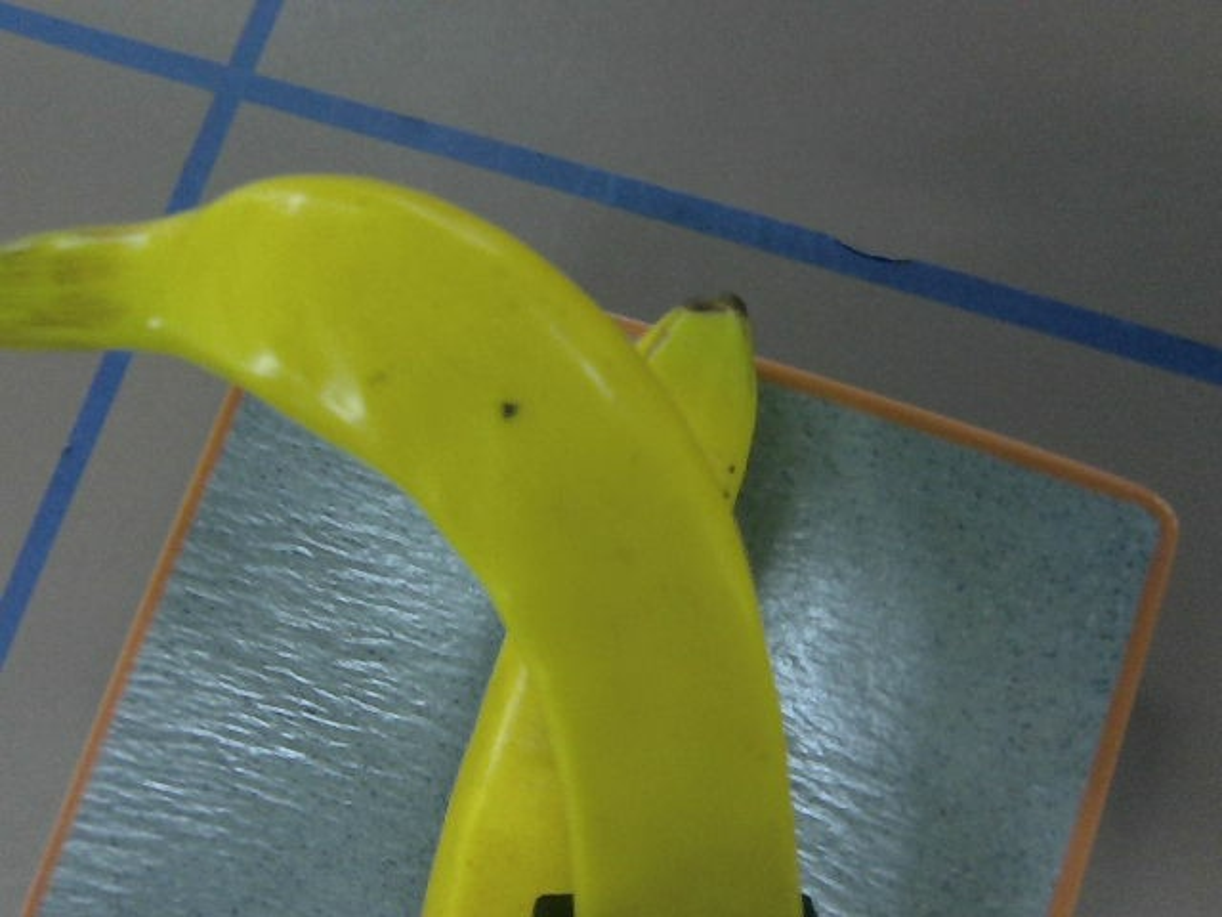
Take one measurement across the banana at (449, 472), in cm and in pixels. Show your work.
Actual size ~ 14.8 cm
Edges: (185, 213), (791, 809)
Apparent size = sqrt((791 - 185)**2 + (809 - 213)**2) = 850 px
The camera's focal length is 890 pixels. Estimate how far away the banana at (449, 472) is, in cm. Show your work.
Distance from the camera = focal length * actual size / apparent size = 890 * 14.8 / 850 = 15.5 cm
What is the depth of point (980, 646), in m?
0.187
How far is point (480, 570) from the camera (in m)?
0.145
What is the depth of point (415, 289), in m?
0.143
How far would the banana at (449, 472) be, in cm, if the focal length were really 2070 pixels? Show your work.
Distance from the camera = focal length * actual size / apparent size = 2070 * 14.8 / 850 = 36.0 cm
